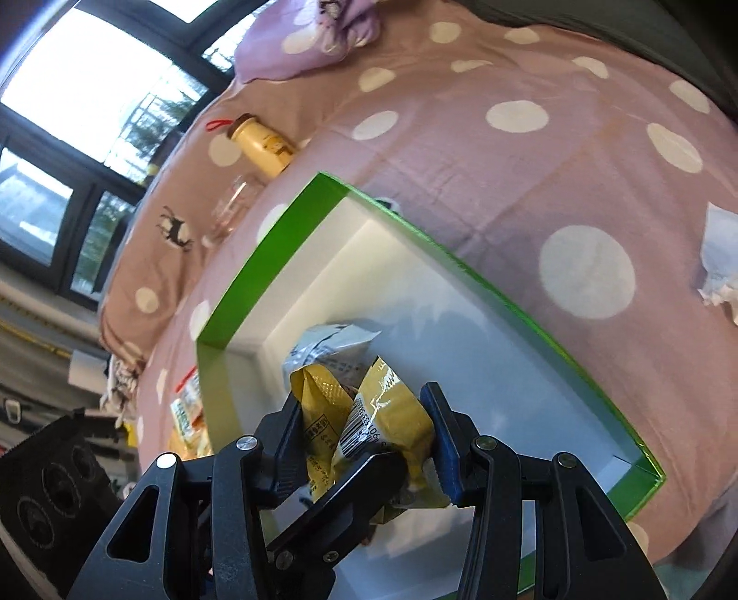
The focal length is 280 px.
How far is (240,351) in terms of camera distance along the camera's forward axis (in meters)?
0.279

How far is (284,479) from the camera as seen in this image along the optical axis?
0.071 m

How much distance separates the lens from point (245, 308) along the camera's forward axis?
25.2 centimetres

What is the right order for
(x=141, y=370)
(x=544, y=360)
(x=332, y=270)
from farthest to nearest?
1. (x=141, y=370)
2. (x=332, y=270)
3. (x=544, y=360)

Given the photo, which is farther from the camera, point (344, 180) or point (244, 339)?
point (344, 180)

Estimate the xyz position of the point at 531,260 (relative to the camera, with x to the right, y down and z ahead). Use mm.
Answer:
(108, -36, 163)

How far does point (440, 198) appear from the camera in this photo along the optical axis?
22.2cm

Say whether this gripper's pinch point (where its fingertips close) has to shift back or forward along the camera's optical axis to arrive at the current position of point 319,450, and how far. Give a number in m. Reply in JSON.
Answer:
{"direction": "back", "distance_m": 0.033}

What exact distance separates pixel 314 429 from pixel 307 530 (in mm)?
39

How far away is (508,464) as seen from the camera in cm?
6.4

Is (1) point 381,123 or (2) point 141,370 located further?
(2) point 141,370

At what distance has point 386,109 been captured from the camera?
1.077 feet

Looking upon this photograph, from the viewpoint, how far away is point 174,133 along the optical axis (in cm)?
82.8

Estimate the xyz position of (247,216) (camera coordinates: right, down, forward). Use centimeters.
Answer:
(-20.7, -17.3, 44.5)

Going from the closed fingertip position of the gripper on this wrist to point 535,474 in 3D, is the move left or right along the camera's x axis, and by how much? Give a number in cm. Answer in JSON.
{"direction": "right", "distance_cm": 4.8}

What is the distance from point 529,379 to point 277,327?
0.234 m

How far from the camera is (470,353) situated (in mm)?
163

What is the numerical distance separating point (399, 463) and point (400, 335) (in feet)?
0.396

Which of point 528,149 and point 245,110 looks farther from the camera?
point 245,110

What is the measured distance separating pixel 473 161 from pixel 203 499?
28.8 centimetres

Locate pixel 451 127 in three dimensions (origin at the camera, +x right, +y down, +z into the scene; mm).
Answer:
(92, -203, 248)

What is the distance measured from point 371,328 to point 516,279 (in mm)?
110

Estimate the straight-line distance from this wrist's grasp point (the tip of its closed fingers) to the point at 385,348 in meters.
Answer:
0.073

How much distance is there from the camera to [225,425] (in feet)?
0.649

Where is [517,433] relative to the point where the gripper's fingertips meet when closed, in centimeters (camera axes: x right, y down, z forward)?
(8.1, 2.8, 0.1)

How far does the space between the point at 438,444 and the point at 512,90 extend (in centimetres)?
36.8

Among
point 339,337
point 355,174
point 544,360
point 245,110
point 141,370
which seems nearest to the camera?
point 544,360
